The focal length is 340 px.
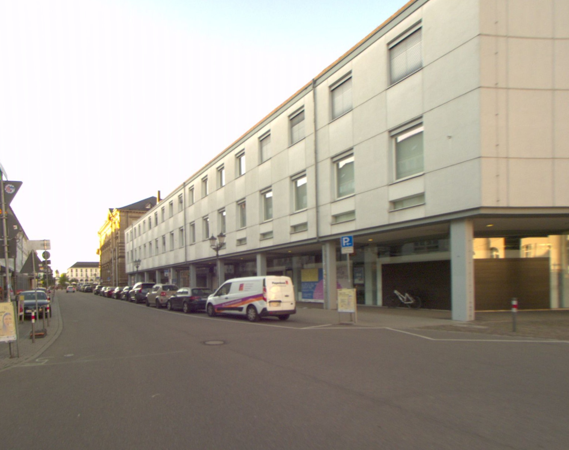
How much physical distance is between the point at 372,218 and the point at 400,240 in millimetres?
3136

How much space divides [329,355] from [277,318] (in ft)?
22.0

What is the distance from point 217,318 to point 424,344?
905 centimetres

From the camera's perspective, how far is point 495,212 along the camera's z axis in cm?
1255

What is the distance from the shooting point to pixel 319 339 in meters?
9.29

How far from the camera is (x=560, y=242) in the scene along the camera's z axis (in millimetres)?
17418

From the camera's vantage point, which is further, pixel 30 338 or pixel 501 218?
pixel 501 218

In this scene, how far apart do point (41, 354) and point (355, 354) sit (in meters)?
7.51

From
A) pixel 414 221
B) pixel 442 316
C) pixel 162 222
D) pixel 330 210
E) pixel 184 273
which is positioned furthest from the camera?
pixel 184 273

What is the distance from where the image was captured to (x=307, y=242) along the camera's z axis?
18834 millimetres

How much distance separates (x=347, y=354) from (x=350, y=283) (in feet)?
43.2

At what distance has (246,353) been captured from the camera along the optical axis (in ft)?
23.5

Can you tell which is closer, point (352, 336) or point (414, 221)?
point (352, 336)

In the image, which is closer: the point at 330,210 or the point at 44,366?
the point at 44,366

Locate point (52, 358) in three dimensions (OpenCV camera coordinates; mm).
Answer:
(-5381, 3020, 6701)

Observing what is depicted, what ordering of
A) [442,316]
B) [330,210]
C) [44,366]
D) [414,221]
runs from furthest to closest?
[330,210], [442,316], [414,221], [44,366]

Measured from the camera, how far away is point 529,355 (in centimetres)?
803

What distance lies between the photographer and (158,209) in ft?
139

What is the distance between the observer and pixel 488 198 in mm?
12376

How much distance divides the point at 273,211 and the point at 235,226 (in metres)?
4.88

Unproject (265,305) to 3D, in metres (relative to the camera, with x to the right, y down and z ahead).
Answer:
(-0.76, 3.00, 12.58)

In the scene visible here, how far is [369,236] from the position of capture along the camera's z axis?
16.2 m

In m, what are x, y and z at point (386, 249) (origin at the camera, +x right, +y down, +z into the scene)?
(5.87, 1.59, 22.23)
